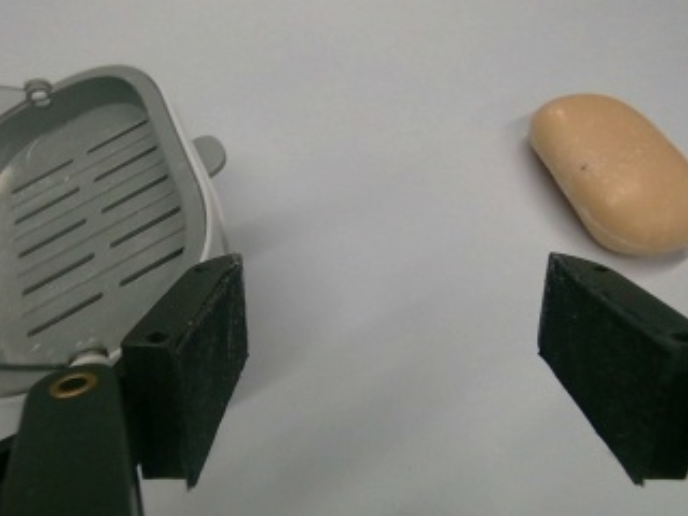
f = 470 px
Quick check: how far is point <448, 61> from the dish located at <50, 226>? about 22.8 centimeters
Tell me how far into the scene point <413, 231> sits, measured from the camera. about 20.2 centimeters
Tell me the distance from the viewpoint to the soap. about 19.0 centimeters
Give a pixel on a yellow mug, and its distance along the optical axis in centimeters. no yellow mug visible
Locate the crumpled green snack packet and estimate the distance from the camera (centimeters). not in this picture
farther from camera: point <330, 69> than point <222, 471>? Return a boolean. true
